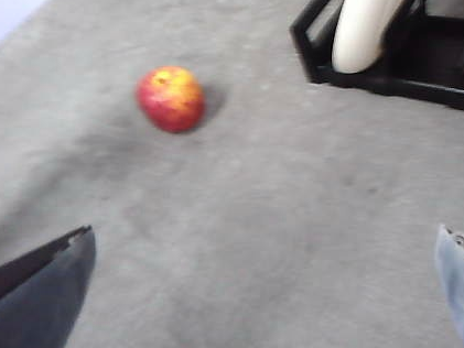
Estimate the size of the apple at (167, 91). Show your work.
Physical span ≈ 7.7 cm
Opposite edges: (156, 69), (186, 129)
Apparent span = √((186 - 156)² + (129 - 69)²) = 67 px
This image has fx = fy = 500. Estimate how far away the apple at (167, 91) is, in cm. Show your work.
Depth = focal length × physical span / apparent span = 500 × 7.7 / 67 = 57.5 cm
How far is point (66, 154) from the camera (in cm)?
62.8
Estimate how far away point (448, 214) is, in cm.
41.4
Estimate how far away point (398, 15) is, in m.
0.480
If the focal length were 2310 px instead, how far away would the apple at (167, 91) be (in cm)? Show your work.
Depth = focal length × physical span / apparent span = 2310 × 7.7 / 67 = 265.5 cm
